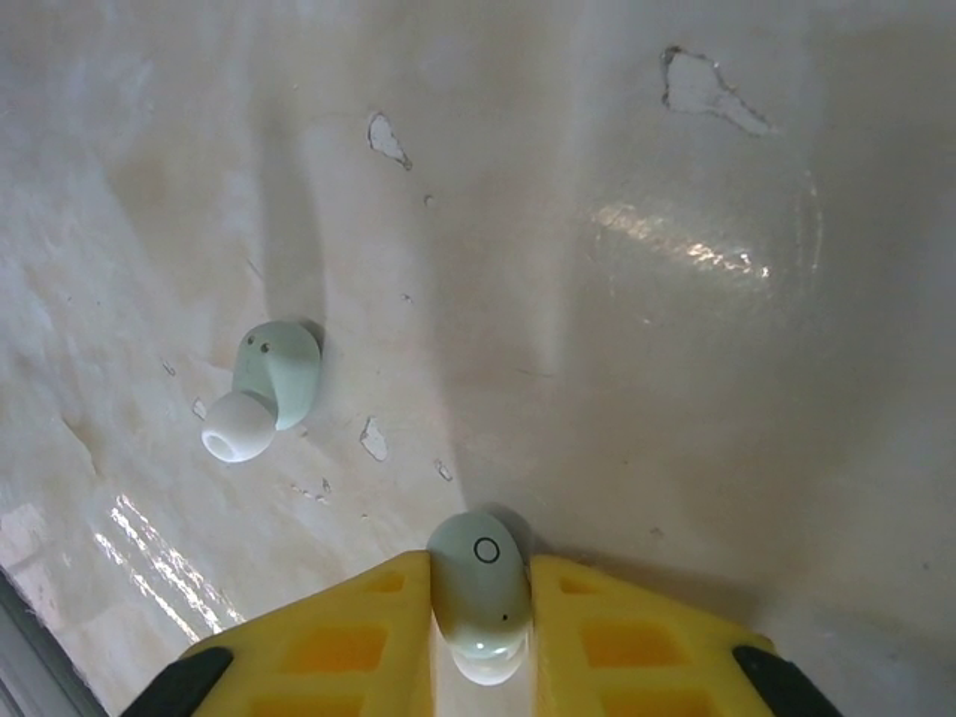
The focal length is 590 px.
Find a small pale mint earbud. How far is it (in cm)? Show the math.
Location: (271, 399)
Endpoints: (234, 462), (300, 325)
Size in pixels = sqrt((300 - 234)^2 + (462 - 325)^2) = 152 px
True size ≈ 2.8 cm
Depth = focal length * true size / size in pixels = 590 * 2.8 / 152 = 10.9 cm
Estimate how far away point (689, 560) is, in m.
0.082
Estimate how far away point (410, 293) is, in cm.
10.3
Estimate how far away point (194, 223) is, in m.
0.133
